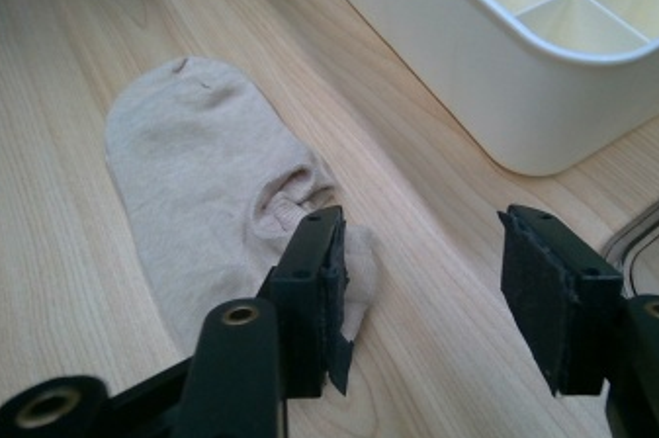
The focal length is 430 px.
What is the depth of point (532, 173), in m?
0.190
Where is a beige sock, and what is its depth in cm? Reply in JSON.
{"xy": [219, 178], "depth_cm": 20.2}
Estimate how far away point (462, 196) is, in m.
0.194
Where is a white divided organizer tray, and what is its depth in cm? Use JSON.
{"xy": [554, 57], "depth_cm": 12.9}
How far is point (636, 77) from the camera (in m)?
0.143
